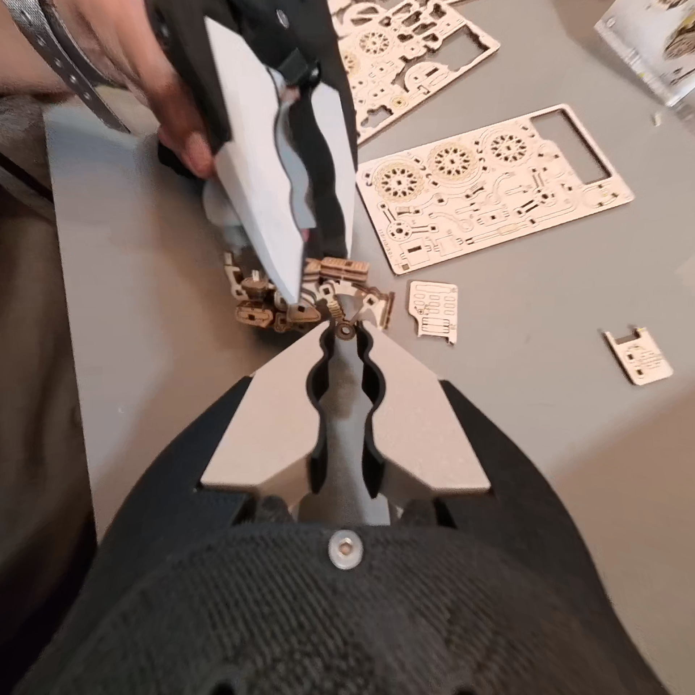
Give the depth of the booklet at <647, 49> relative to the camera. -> about 20.6 centimeters
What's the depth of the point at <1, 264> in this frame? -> about 18.4 centimeters
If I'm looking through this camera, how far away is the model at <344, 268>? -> about 14.0 centimeters
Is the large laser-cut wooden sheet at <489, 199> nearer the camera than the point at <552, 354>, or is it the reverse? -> the point at <552, 354>
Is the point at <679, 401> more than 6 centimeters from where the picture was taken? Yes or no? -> yes
